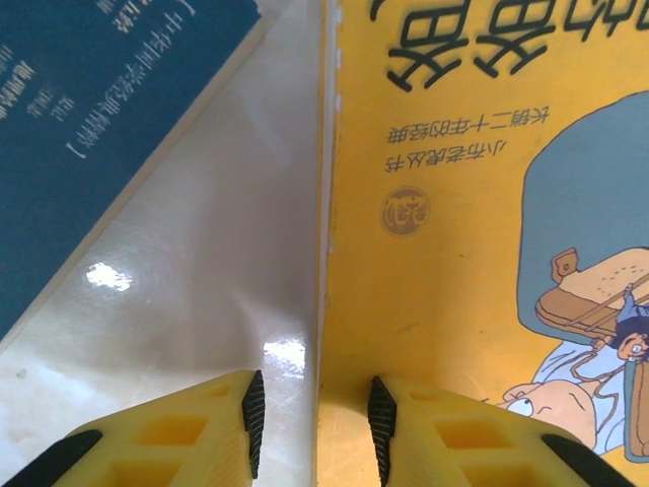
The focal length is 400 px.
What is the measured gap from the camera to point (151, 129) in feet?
0.25

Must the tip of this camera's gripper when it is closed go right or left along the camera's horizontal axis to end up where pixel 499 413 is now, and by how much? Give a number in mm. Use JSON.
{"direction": "right", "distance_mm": 31}

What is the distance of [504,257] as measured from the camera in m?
0.09

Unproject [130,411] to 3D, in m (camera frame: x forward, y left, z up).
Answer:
(0.070, 0.033, -0.029)

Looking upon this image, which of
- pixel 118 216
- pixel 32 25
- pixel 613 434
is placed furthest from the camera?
pixel 613 434

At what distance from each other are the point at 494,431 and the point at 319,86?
72mm

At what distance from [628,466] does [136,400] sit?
136 mm

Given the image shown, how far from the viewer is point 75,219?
3.12 inches

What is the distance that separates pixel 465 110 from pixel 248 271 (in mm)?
57

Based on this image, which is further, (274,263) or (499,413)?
(274,263)

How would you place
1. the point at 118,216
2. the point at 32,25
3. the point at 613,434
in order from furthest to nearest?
the point at 613,434
the point at 118,216
the point at 32,25

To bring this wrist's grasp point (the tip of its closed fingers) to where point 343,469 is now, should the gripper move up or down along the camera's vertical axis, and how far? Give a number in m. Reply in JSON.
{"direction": "down", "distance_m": 0.027}

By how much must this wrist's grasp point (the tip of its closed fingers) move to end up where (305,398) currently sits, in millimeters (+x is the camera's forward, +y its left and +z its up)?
(11, 4, -6)

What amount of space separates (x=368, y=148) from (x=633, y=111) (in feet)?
0.17

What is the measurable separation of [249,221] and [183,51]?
0.04 metres

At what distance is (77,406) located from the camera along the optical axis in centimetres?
9.7

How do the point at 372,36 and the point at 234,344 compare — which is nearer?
the point at 372,36

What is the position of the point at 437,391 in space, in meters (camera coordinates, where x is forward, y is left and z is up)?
(0.080, -0.024, -0.029)

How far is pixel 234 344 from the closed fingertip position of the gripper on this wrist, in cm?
2.4

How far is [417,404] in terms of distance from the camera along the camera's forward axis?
0.07m

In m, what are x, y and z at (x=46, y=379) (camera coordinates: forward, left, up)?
(0.094, 0.064, -0.032)

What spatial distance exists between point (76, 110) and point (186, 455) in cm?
6.0

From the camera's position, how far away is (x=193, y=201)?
85 mm

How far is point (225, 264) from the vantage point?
0.09m

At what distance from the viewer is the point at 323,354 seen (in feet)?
0.32

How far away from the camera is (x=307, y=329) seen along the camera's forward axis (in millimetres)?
99

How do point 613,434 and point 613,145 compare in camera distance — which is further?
point 613,434
